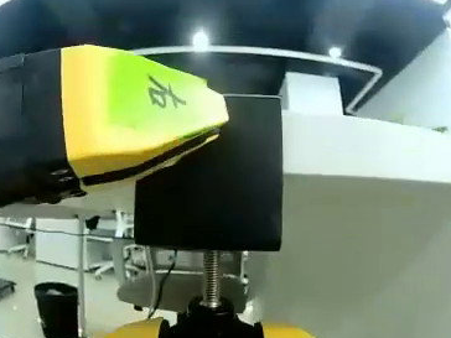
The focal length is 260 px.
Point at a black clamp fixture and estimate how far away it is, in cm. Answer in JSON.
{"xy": [210, 187], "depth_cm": 8.2}
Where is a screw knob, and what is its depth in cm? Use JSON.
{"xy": [210, 333], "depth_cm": 9.4}
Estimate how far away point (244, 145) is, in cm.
8.2
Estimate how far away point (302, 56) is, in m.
2.787
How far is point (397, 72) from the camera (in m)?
2.468
